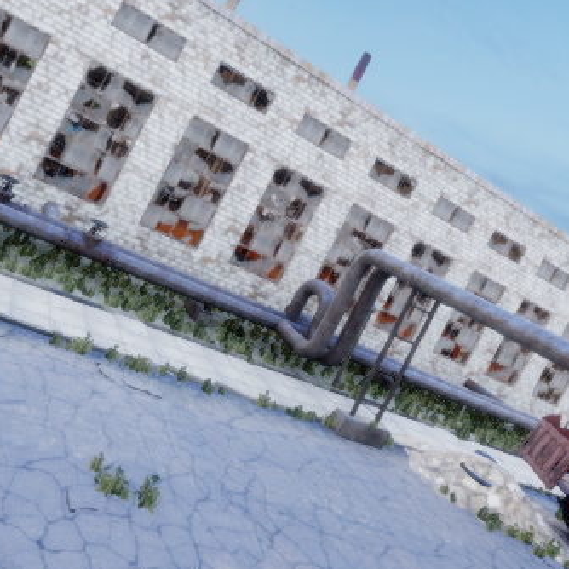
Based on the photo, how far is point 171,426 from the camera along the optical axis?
469 inches

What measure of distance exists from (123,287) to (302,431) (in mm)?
8219

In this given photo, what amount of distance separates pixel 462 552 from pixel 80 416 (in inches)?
363

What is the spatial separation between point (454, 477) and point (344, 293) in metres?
6.26

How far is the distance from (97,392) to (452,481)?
11018 mm

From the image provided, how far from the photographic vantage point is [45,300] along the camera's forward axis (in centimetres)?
1464

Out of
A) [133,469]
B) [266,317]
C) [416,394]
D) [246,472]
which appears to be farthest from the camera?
[416,394]

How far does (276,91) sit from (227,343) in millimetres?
11288

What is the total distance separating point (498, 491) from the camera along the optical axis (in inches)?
682

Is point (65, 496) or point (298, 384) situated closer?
point (65, 496)

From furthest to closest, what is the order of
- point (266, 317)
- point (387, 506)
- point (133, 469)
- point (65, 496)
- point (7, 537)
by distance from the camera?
point (266, 317), point (387, 506), point (133, 469), point (65, 496), point (7, 537)

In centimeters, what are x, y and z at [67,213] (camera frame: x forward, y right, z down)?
(2108, -866, -288)

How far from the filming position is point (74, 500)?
8.20 meters

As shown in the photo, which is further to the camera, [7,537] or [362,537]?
[362,537]

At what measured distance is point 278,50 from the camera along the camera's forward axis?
2197cm

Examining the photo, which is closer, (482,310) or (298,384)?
(482,310)

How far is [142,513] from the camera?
8.88 meters

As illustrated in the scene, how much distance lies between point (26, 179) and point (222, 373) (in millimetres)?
10939

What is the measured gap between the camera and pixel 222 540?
935cm

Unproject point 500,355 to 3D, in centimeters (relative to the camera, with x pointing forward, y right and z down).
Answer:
(5381, 2002, 612)

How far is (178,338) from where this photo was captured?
57.3ft

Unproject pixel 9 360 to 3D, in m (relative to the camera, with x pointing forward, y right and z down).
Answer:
(10.87, -5.45, 1.43)

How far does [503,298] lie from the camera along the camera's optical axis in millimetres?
32622
